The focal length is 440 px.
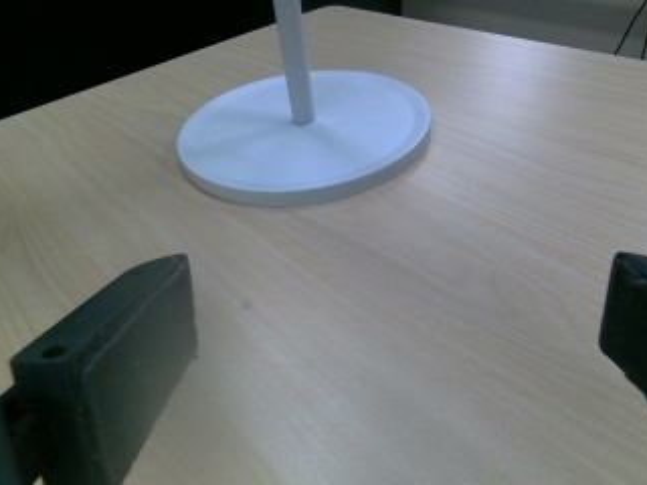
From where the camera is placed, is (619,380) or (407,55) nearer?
(619,380)

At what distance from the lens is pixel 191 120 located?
392 mm

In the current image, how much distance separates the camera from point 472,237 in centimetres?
25.3

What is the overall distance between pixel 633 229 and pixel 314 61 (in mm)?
375

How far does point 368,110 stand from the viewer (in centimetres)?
36.5

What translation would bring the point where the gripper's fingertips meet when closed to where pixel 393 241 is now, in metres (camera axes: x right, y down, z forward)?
(0.024, -0.007, 0.148)

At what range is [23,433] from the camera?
0.059 m

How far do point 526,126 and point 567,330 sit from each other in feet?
0.663

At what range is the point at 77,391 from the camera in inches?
2.41

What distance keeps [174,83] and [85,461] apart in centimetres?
49.5

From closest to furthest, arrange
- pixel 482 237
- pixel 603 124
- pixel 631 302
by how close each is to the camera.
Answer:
pixel 631 302
pixel 482 237
pixel 603 124

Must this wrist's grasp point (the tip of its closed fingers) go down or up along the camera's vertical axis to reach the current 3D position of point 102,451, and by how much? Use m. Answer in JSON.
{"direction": "down", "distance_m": 0.024}

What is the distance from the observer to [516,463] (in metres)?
0.159

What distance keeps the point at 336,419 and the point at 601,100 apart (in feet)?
1.154

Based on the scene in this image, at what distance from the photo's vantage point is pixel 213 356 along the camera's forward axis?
21.5 centimetres

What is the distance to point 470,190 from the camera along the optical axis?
0.941ft

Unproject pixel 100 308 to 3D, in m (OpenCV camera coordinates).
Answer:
(-0.036, 0.011, 0.074)

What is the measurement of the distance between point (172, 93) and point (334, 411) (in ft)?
1.312

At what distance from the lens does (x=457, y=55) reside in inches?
18.39

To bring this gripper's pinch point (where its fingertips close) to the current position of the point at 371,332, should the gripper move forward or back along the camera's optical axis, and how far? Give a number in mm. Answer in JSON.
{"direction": "forward", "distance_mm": 101}

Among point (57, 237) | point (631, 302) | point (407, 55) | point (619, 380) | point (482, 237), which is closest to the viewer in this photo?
point (631, 302)

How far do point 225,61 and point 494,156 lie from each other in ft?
1.175

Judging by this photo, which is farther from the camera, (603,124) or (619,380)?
(603,124)

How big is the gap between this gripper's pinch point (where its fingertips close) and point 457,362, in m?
0.105

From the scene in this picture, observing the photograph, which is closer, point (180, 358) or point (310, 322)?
point (180, 358)

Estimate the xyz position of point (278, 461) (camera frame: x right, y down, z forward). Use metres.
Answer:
(-0.017, 0.086, 0.173)

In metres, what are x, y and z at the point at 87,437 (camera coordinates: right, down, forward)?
(-0.032, 0.027, 0.063)
